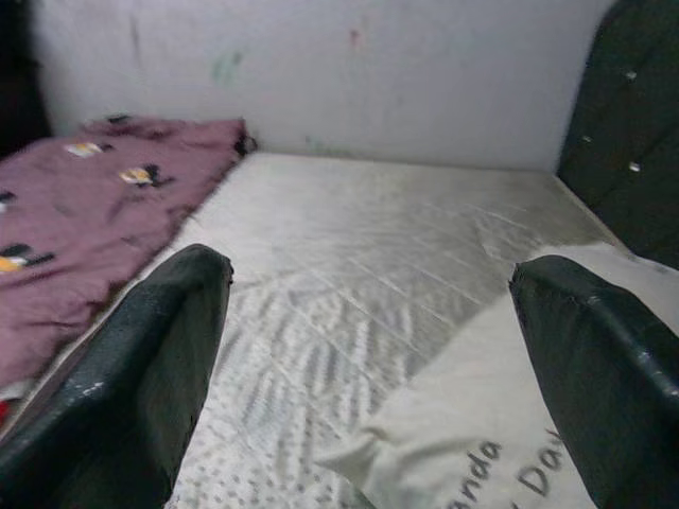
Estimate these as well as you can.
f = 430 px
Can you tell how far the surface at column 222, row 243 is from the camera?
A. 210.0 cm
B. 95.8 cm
B.
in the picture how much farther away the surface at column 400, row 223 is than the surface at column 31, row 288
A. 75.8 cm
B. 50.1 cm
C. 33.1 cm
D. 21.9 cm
C.
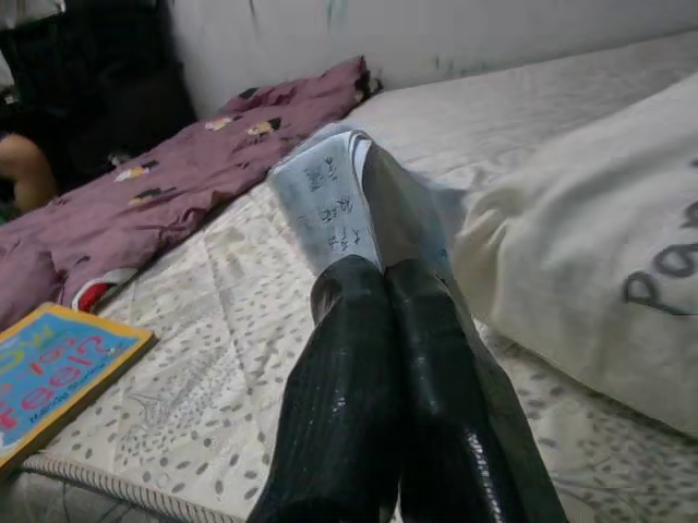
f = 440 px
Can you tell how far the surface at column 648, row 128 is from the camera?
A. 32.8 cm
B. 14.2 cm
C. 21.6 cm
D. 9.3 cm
C.
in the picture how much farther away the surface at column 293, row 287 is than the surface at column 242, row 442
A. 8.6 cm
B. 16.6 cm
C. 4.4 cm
B.
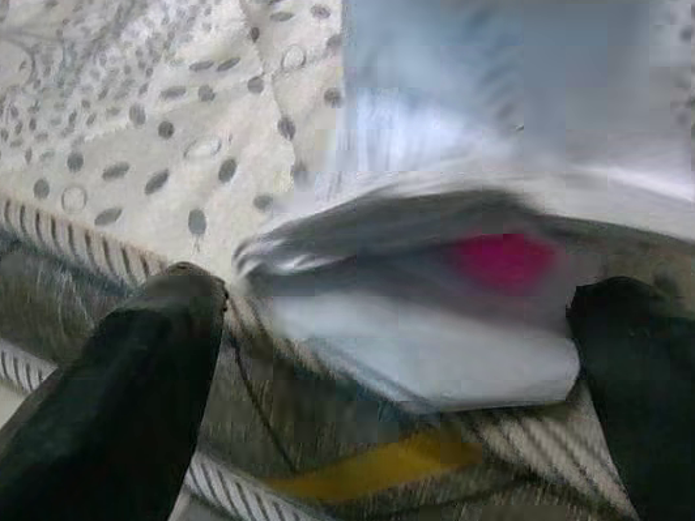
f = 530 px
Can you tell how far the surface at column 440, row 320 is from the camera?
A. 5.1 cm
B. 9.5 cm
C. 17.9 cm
B.
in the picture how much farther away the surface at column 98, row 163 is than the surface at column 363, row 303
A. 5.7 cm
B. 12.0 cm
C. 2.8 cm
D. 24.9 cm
A.
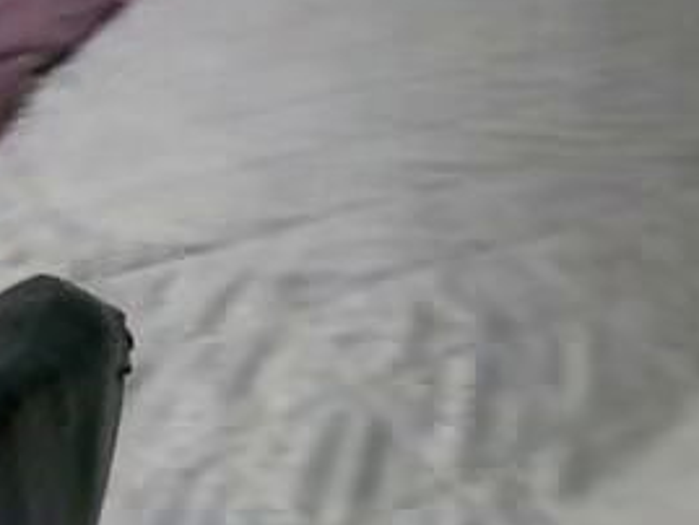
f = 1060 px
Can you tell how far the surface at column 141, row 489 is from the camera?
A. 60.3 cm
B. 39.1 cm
A.
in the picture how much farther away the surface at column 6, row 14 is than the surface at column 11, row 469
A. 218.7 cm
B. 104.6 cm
B.
